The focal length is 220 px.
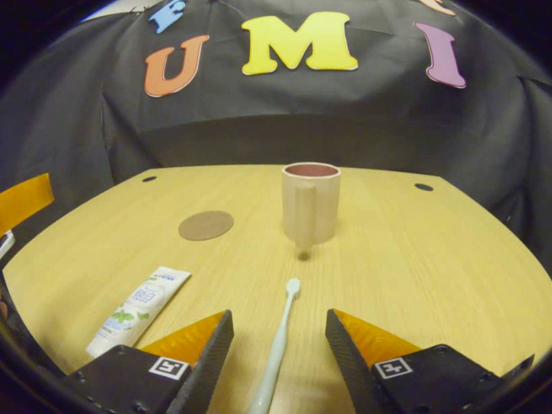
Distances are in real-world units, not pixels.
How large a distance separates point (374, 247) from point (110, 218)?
19.62 inches

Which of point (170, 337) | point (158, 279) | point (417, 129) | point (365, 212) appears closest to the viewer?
point (170, 337)

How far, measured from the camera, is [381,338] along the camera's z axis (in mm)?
87

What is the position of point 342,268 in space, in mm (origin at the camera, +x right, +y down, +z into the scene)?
(72, 75, 216)

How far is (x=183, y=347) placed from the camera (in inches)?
3.20

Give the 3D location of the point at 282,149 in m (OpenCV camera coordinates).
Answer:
(0.020, -0.206, 0.657)

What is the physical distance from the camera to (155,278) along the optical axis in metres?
0.192

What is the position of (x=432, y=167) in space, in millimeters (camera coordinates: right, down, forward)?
(510, -158, 556)

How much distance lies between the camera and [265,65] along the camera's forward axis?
538mm

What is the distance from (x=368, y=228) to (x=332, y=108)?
44.9 centimetres

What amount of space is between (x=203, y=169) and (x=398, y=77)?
2.297 feet

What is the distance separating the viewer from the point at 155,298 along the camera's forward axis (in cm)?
16.0

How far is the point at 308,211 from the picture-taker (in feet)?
0.686

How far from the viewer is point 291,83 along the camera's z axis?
54.6 cm

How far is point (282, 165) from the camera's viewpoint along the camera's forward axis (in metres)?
0.662

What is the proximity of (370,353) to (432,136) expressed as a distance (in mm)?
698

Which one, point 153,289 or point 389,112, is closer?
point 153,289

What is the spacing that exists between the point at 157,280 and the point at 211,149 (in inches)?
23.50

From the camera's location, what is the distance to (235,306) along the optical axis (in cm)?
17.2

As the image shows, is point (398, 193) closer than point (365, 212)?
No

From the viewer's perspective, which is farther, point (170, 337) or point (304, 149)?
point (304, 149)

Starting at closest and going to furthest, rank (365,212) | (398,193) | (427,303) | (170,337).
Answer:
(170,337)
(427,303)
(365,212)
(398,193)

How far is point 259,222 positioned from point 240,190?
16.5cm
